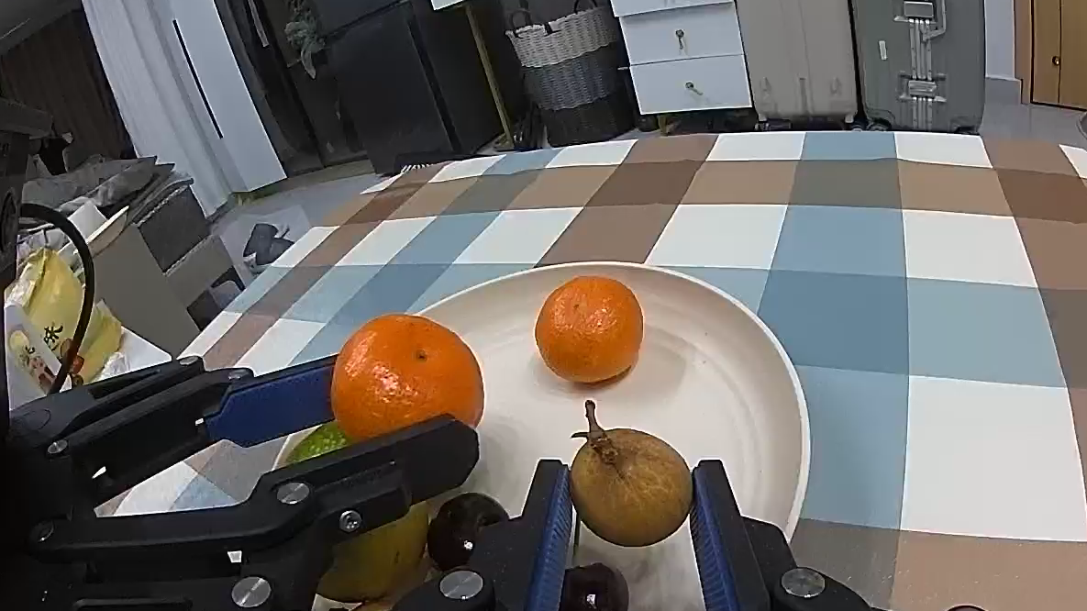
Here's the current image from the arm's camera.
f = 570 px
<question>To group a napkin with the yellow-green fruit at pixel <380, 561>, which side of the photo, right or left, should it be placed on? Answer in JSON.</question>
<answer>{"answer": "left"}</answer>
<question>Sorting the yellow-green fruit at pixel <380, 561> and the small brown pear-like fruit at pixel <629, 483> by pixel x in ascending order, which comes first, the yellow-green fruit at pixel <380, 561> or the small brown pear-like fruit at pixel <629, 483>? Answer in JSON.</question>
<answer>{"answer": "the yellow-green fruit"}</answer>
